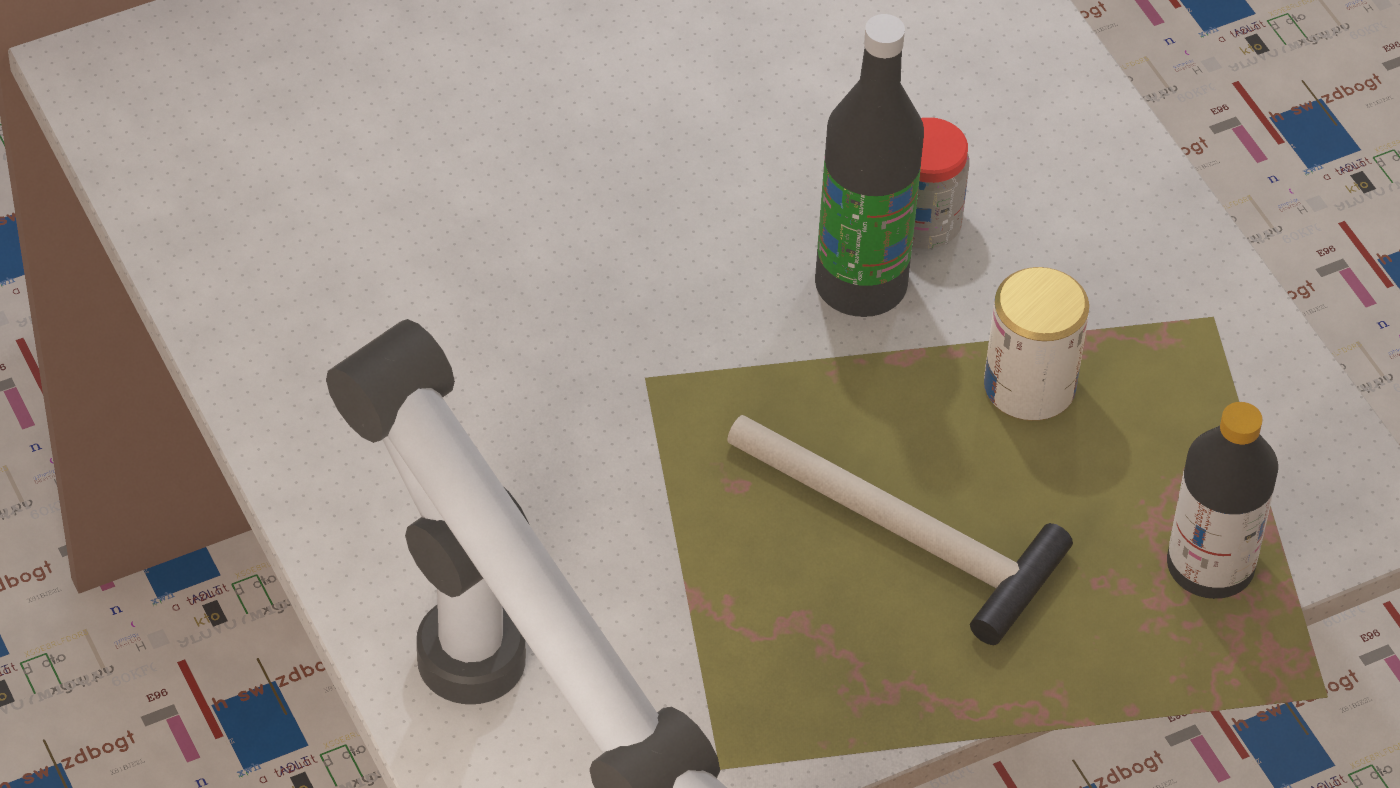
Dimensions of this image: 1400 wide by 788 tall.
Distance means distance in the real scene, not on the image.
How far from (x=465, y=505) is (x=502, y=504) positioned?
26mm

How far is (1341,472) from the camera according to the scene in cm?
330.5

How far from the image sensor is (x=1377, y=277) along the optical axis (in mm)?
4464

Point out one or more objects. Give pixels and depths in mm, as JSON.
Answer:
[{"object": "hammer", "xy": [918, 528], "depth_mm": 3229}]

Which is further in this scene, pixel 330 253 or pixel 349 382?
pixel 330 253

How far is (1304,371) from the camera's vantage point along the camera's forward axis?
132.53 inches

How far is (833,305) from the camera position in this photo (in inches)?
133.42

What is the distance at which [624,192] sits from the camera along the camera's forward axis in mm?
3461

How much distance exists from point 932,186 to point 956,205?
0.129ft

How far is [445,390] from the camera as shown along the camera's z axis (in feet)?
9.829

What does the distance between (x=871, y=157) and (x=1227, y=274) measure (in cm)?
36.4

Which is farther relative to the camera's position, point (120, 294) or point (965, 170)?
point (120, 294)

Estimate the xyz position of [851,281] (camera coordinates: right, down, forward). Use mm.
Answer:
(121, -90, 3354)

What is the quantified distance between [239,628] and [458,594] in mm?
1157

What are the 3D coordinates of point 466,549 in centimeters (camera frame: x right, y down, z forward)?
(-16.5, 11.0, 296.5)

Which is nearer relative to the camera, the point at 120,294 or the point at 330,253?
the point at 330,253

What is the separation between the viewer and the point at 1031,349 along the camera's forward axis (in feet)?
10.668

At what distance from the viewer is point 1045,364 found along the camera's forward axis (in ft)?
10.712
